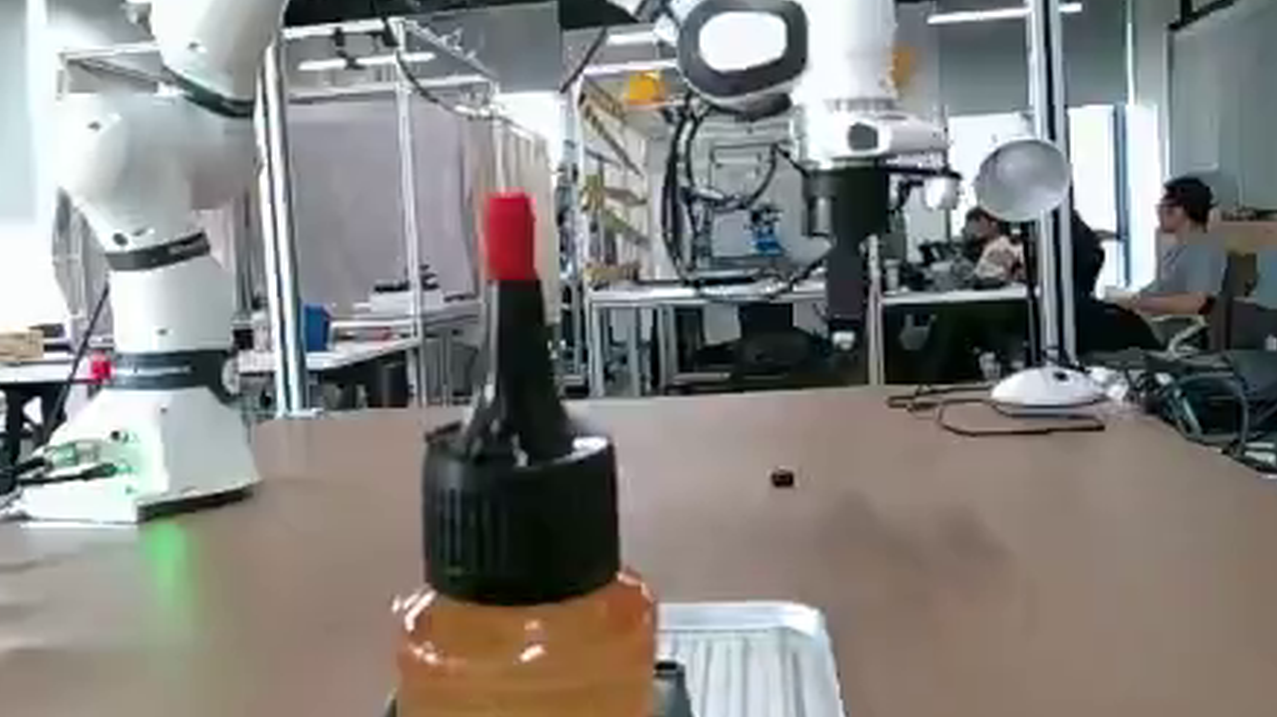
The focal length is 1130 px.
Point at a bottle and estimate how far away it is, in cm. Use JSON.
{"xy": [526, 633], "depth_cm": 11.5}
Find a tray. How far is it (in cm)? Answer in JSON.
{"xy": [759, 660], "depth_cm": 59.5}
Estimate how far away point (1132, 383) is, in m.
1.404
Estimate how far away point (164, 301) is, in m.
1.064
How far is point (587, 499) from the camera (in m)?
0.117
